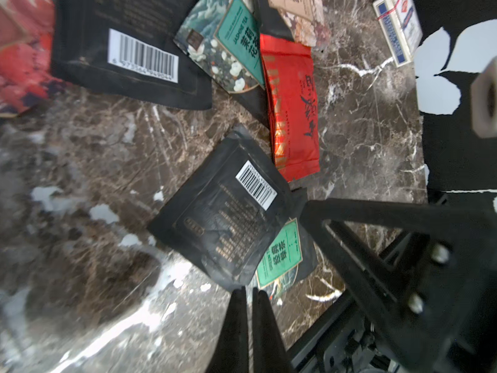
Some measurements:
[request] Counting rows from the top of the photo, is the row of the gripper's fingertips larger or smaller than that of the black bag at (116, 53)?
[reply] Larger
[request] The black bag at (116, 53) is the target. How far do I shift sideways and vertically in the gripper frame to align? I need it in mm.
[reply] 73 mm to the left / 94 mm up
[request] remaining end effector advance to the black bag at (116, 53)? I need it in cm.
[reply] 6.3 cm
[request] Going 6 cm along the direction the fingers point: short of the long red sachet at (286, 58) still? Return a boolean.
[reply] True
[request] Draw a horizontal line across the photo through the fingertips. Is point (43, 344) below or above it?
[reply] Below
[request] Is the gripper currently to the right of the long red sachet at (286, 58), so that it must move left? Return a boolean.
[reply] False
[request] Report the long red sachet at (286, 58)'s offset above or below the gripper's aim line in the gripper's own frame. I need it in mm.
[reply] 94 mm up
